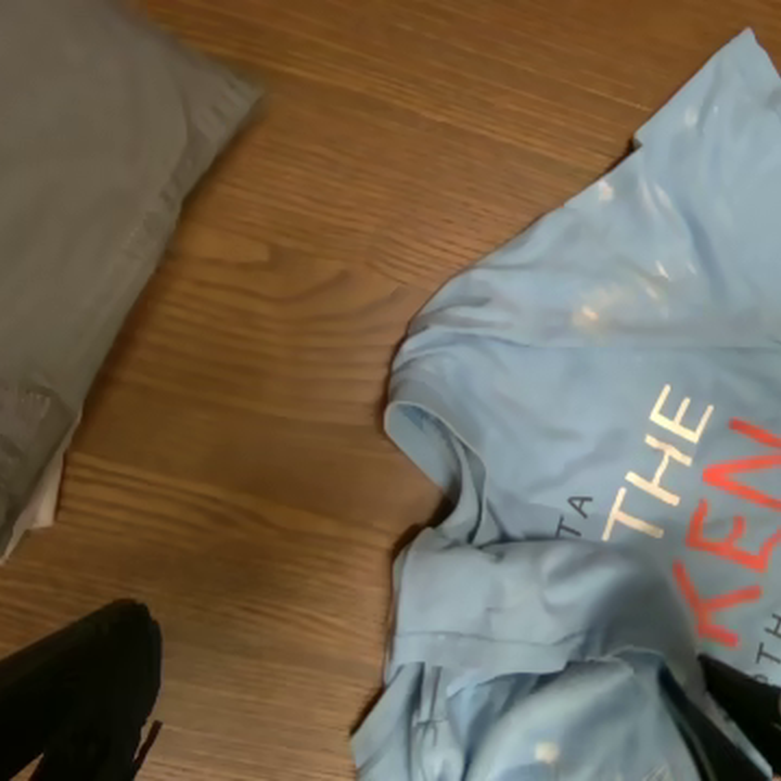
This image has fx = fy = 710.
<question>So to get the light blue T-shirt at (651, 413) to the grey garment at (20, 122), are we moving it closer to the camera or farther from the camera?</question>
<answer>closer</answer>
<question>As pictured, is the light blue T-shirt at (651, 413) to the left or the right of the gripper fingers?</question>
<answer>right</answer>
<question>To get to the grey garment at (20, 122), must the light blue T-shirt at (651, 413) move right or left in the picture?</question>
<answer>left</answer>
